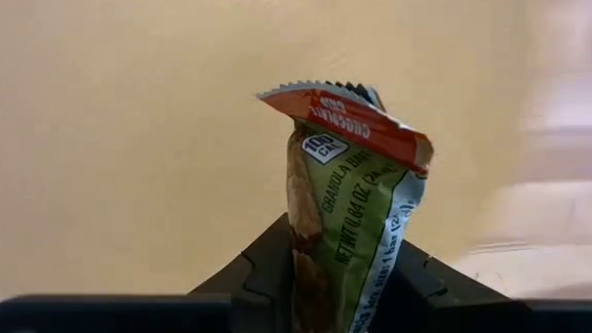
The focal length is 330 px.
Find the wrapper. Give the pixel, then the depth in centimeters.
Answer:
(321, 283), 7.0 centimeters

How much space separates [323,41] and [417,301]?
0.488 ft

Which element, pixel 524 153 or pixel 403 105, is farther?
pixel 524 153

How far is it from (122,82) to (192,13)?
0.146 feet

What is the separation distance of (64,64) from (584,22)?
327 mm

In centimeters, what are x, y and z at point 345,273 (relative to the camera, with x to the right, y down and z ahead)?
(1.0, 2.2, 6.6)

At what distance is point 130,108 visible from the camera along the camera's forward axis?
0.497ft

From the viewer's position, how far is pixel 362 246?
0.063 m

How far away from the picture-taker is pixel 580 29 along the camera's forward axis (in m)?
0.238

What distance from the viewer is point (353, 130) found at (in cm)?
6.5

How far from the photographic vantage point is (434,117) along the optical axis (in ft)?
0.682

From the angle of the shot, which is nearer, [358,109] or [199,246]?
[358,109]

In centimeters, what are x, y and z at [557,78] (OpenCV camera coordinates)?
(19.0, -6.4, 23.8)

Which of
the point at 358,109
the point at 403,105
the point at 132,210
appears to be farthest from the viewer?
the point at 403,105

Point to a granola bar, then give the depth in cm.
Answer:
(348,200), 6.3 cm

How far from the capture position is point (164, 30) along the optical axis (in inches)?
5.93

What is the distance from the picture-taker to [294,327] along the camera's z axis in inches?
3.05

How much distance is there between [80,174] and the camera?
0.489ft
